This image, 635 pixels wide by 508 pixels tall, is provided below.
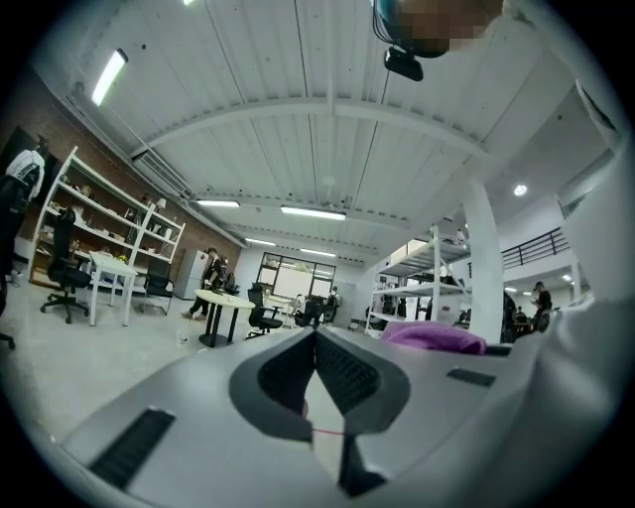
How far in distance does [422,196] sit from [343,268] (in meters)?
3.733

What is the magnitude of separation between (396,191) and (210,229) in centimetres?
555.7

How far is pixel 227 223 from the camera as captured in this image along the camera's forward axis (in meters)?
4.918

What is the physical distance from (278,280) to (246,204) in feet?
9.771

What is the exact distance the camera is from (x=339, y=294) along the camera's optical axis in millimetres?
5216

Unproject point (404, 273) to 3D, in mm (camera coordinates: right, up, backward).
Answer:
(1706, -387, -2665)

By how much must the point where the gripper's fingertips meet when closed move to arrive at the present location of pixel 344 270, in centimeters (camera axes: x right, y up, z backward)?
(101.5, -56.2, -526.6)

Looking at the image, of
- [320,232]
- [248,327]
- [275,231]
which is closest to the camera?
[248,327]

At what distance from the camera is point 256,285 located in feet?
9.552

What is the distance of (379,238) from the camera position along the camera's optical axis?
12.686ft

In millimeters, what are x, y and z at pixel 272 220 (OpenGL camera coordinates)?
(-1257, 932, -4102)

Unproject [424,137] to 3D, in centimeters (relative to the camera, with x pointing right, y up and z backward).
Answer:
(115.8, 125.5, -116.4)

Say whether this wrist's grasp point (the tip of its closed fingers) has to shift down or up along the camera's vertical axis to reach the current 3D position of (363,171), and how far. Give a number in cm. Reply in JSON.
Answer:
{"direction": "up", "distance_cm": 121.0}

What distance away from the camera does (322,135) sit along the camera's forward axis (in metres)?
1.490

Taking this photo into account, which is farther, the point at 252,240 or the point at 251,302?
the point at 252,240

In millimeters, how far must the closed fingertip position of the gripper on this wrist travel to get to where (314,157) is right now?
2197

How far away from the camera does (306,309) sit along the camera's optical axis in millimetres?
3176

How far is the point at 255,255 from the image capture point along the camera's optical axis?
5406 millimetres

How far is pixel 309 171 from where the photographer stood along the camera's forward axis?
211.1 cm

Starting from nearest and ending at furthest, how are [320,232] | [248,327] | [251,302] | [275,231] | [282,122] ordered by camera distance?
1. [282,122]
2. [251,302]
3. [248,327]
4. [320,232]
5. [275,231]

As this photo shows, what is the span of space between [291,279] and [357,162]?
428.1 cm

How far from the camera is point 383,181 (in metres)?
1.970

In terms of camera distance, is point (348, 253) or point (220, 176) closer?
point (220, 176)

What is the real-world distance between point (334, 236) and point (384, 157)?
2.929 meters

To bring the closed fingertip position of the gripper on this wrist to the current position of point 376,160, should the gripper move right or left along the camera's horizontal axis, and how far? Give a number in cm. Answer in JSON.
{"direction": "right", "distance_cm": 75.6}

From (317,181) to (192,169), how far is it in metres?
2.532

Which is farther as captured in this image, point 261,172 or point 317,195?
point 317,195
